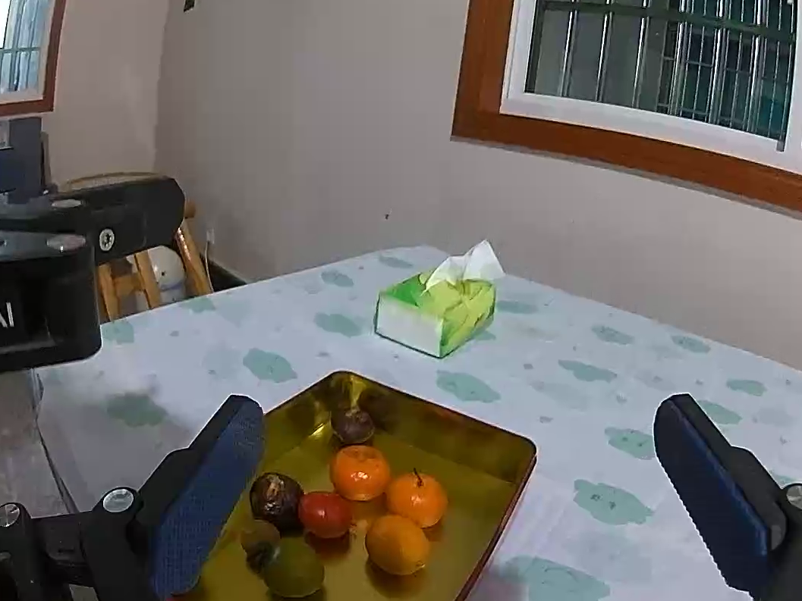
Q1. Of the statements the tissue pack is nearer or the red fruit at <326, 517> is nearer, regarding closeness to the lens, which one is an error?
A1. the tissue pack is nearer

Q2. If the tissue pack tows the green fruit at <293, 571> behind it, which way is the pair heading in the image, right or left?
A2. right

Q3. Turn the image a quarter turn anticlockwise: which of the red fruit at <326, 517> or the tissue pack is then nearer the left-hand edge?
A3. the tissue pack

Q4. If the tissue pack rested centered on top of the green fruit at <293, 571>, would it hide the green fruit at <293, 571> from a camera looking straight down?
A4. yes

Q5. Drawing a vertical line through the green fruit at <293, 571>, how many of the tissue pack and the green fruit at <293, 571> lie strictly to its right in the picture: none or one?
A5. one

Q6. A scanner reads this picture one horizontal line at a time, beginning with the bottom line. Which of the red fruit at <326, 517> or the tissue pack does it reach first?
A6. the red fruit

